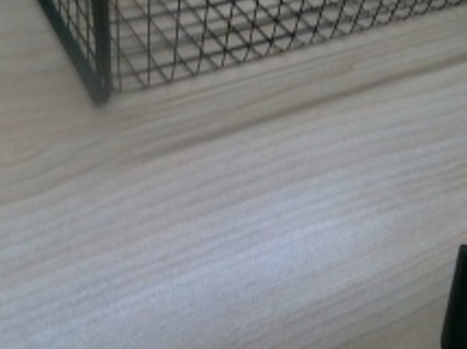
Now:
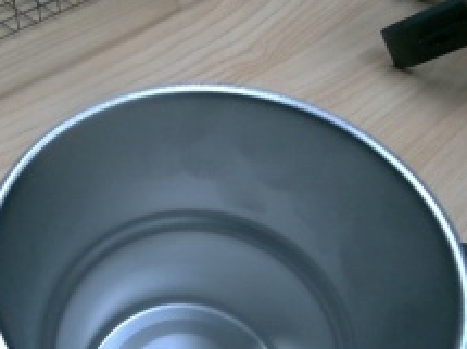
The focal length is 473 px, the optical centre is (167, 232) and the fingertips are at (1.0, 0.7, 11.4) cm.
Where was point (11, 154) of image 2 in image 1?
[392, 142]
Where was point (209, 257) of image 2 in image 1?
out of view
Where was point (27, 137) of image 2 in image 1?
[404, 129]
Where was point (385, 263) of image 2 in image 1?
out of view
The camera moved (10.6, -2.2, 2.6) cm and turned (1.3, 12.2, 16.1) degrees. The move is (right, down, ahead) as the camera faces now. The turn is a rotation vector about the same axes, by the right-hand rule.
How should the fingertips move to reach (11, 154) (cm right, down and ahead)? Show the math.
Match in image 1: (392, 142)
Lens distortion: small
Corrected for the turn = (392, 142) rotated by (-1.3, -12.2, -16.1) degrees = (250, 117)
Shift in x = 250 - 11 = 239 px
Pixels from centre = 250 - 167 = 83 px
Depth = (focal length * move right - pixels from centre * move ahead) / shift = (473 * 10.6 - 83 * 2.6) / 239 = (5013.8 - 215.8) / 239 = 4798 / 239 = 20.1 cm
Right of the camera = (x - centre x) * depth / focal length = (11 - 167) * 20.1 / 473 = -6.6 cm
Down from the camera = (y - centre y) * depth / focal length = (154 - 232) * 20.1 / 473 = -3.3 cm
Offset = (right, down, depth) - fingertips = (-6.6, -3.3, 20.1) - (1.0, 0.7, 11.4) = (-7.6, -4.0, 8.7) cm
Between the fingers? no
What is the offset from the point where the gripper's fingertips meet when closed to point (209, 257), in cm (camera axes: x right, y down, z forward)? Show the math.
Match in image 1: out of view, so can't triangulate
Estimated depth ~ 13.0 cm
Right of the camera = (x - centre x) * depth / focal length = (209 - 167) * 13.0 / 473 = 1.2 cm
Down from the camera = (y - centre y) * depth / focal length = (257 - 232) * 13.0 / 473 = 0.7 cm
Offset = (right, down, depth) - fingertips = (1.2, 0.7, 13.0) - (1.0, 0.7, 11.4) = (0.2, 0.0, 1.6) cm
Between the fingers? no
